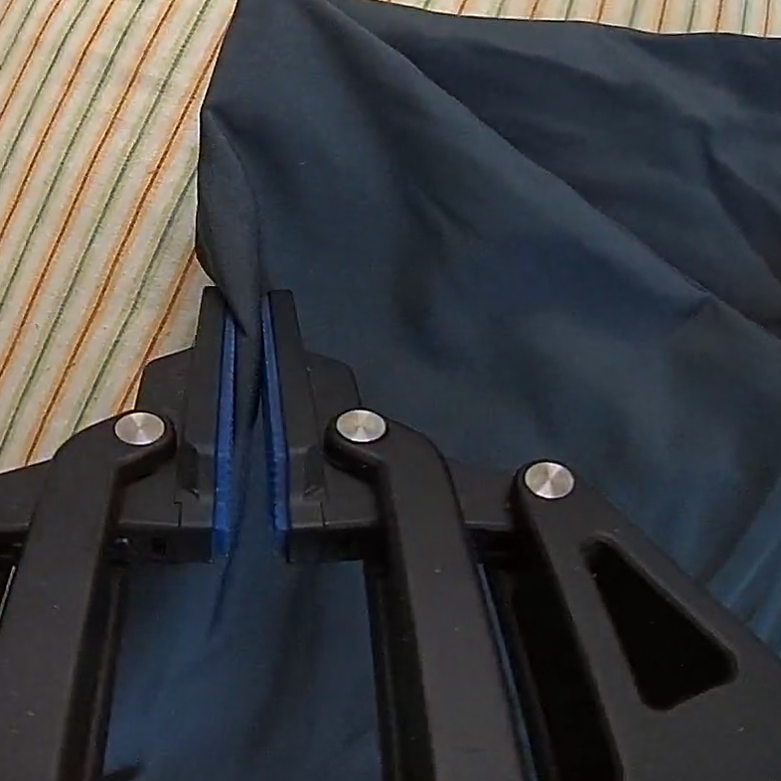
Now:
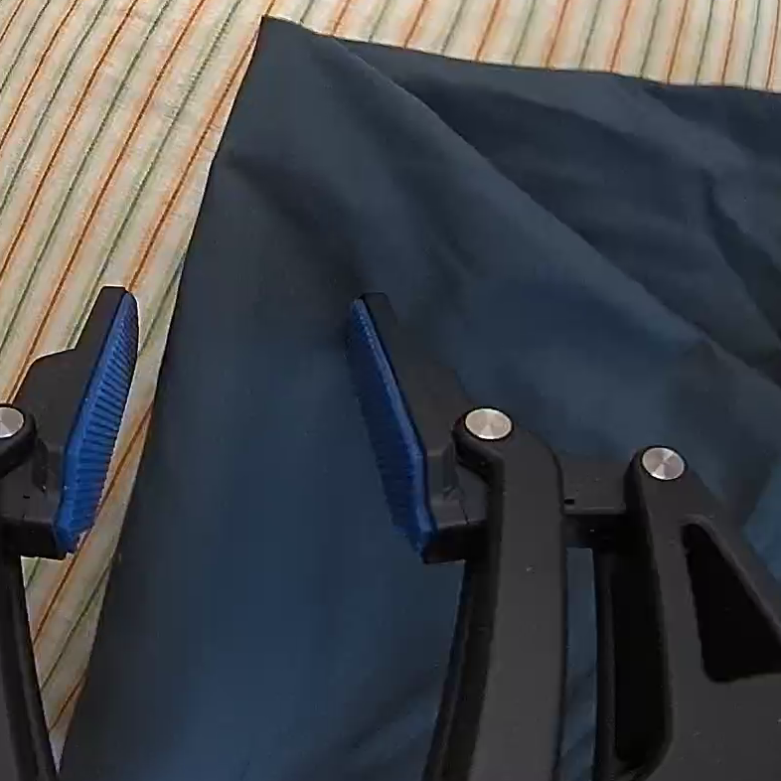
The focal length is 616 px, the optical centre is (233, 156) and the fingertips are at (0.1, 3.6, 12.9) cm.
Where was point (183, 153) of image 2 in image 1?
[168, 123]
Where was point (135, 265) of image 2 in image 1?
[122, 235]
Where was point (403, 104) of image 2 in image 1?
[385, 59]
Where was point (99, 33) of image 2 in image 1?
[90, 14]
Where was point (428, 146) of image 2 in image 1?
[412, 101]
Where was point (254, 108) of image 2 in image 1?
[232, 67]
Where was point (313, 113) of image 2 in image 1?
[288, 67]
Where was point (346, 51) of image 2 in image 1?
[327, 4]
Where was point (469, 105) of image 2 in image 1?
[451, 58]
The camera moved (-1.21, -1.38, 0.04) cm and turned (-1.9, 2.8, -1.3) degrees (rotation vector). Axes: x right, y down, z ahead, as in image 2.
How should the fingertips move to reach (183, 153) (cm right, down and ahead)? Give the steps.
In image 1: (168, 123)
Lens distortion: small
With the camera's turn undone = (168, 123) rotated by (1.9, -2.8, 1.3) degrees = (138, 100)
Disparity in y = 100 - 153 = -53 px
Pixels from centre = 100 - 156 = -56 px
Depth = (focal length * move down - pixels from centre * move ahead) / disparity = (616 * (-1.38) - (-56) * 0.04) / (-53) = (-850.08 - (-2.24)) / (-53) = -847.84 / (-53) = 16.0 cm
Right of the camera = (x - centre x) * depth / focal length = (183 - 233) * 16.0 / 616 = -1.3 cm
Down from the camera = (y - centre y) * depth / focal length = (153 - 156) * 16.0 / 616 = -0.1 cm
From the fingertips = (right, down, depth) - fingertips = (-1.3, -0.1, 16.0) - (0.1, 3.6, 12.9) = (-1.4, -3.7, 3.1) cm
Is that point where the fingertips would close? no
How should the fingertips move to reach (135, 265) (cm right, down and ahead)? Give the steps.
In image 1: (122, 235)
Lens distortion: small
With the camera's turn undone = (122, 235) rotated by (1.9, -2.8, 1.3) degrees = (90, 212)
Disparity in y = 212 - 265 = -53 px
Pixels from centre = 212 - 156 = 56 px
Depth = (focal length * move down - pixels from centre * move ahead) / disparity = (616 * (-1.38) - 56 * 0.04) / (-53) = (-850.08 - 2.24) / (-53) = -852.32 / (-53) = 16.1 cm
Right of the camera = (x - centre x) * depth / focal length = (135 - 233) * 16.1 / 616 = -2.6 cm
Down from the camera = (y - centre y) * depth / focal length = (265 - 156) * 16.1 / 616 = 2.8 cm
From the fingertips = (right, down, depth) - fingertips = (-2.6, 2.8, 16.1) - (0.1, 3.6, 12.9) = (-2.7, -0.8, 3.2) cm
Is that point where the fingertips would close? no
